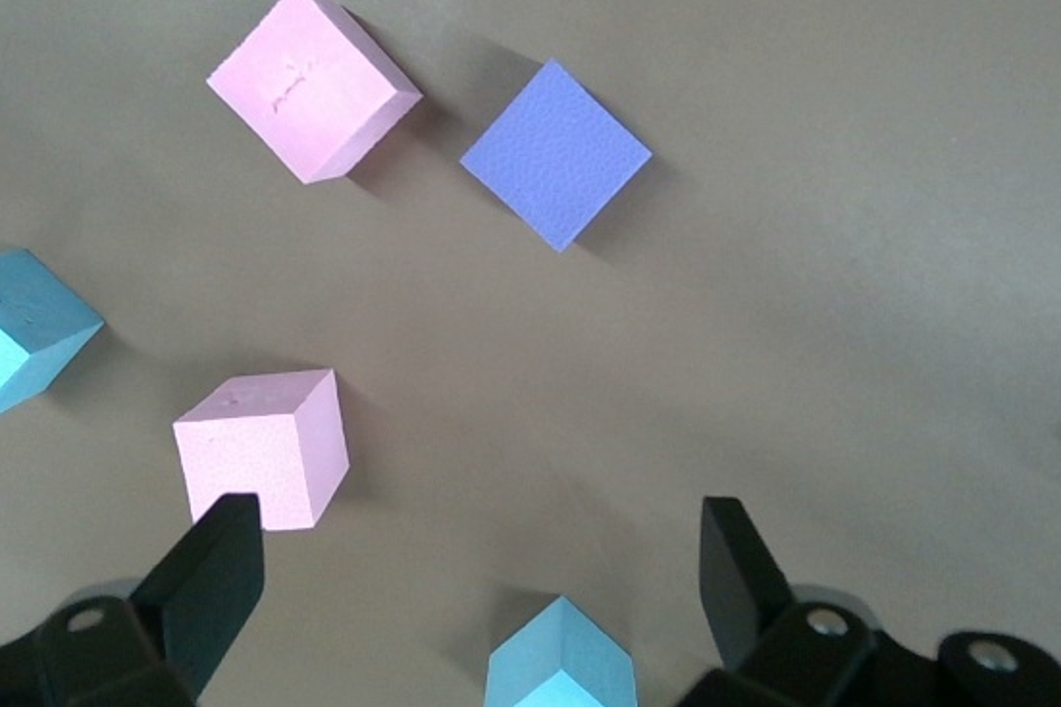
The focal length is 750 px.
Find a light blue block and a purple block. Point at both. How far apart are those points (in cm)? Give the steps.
Light blue block: pixel (563, 665), depth ≈ 38.1 cm
Purple block: pixel (555, 153), depth ≈ 32.6 cm
Difference in the image plane ≈ 25.5 cm
Depth difference = 38.1 - 32.6 = 5.5 cm
Distance = √(difference in the image plane² + depth difference²) = √(25.5² + 5.5²) = 26.1 cm
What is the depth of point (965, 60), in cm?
36.7
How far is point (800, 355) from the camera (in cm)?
39.9
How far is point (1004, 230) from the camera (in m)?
0.382
